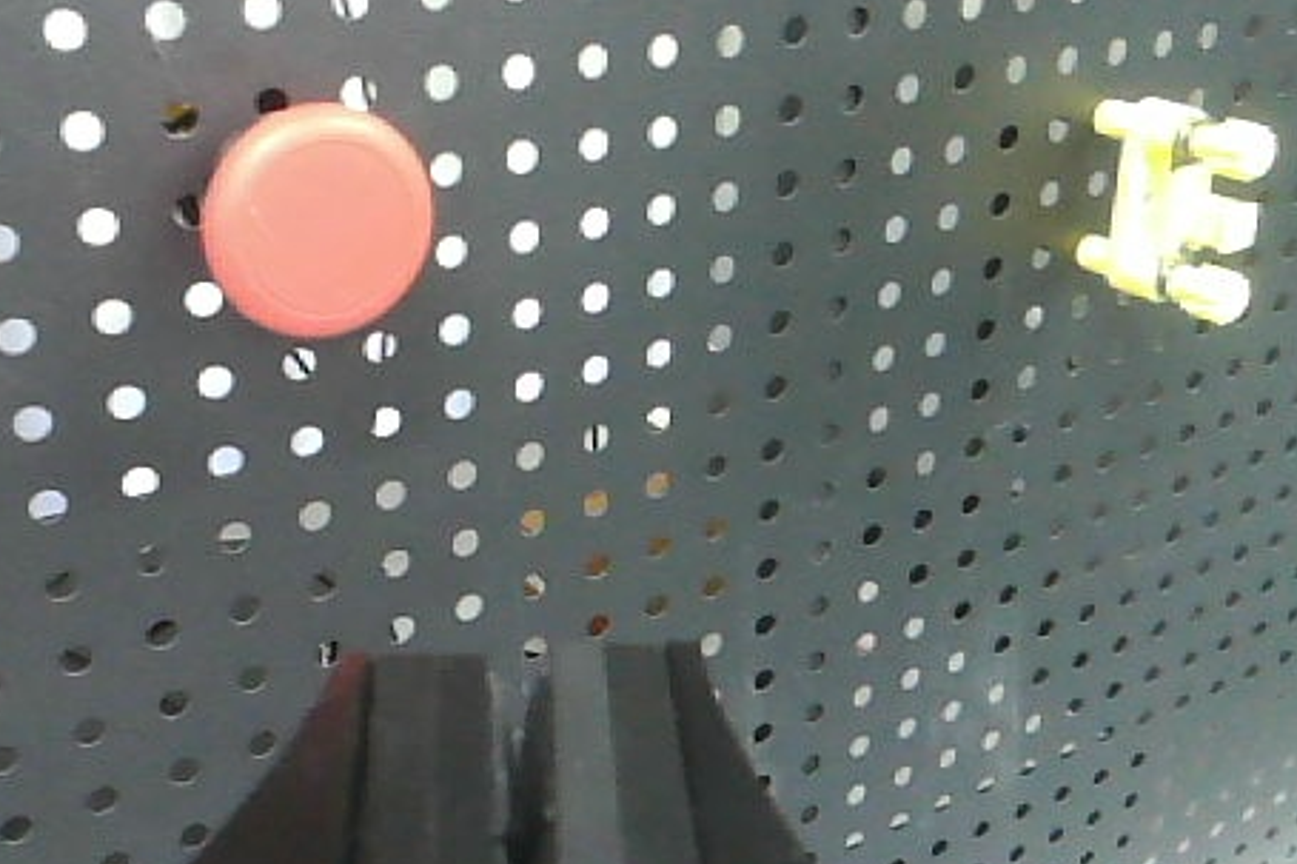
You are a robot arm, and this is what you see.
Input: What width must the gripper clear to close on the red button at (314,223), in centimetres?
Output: 3.9 centimetres.
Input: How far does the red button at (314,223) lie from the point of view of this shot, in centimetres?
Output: 22.5 centimetres.
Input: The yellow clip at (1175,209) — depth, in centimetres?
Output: 30.7 centimetres.
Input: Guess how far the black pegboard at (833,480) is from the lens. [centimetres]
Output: 33.2 centimetres.
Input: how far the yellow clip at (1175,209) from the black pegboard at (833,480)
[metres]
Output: 0.094 metres.
